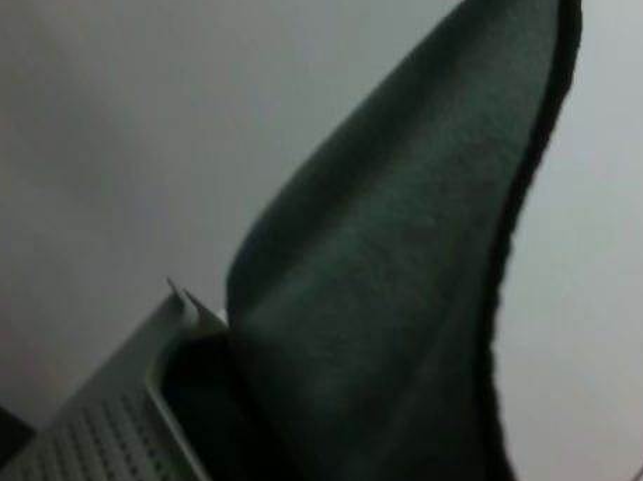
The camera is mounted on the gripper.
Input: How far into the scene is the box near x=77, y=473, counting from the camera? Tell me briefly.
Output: I'd estimate 403 mm.
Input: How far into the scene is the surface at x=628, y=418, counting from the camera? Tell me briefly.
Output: I'd estimate 566 mm.
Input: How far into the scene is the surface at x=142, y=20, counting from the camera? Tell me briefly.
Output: I'd estimate 689 mm.
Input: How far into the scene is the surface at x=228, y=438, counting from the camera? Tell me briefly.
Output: I'd estimate 366 mm.
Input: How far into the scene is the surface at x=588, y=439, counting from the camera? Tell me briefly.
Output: I'd estimate 566 mm.
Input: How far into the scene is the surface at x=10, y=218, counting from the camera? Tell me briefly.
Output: I'd estimate 701 mm.
